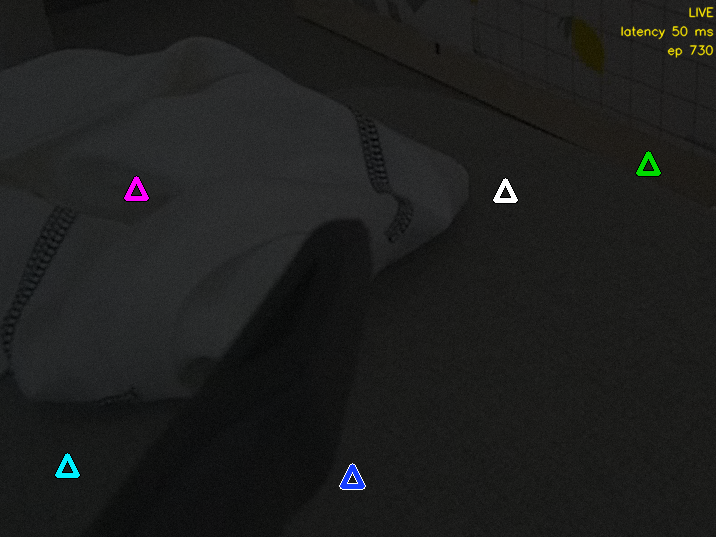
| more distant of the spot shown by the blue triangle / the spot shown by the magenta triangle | The spot shown by the magenta triangle. |
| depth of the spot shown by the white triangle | 42 cm. |
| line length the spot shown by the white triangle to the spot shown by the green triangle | 70 cm. |
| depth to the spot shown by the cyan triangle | 31 cm. |
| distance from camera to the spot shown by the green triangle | 105 cm. |
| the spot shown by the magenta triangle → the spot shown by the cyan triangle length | 10 cm. |
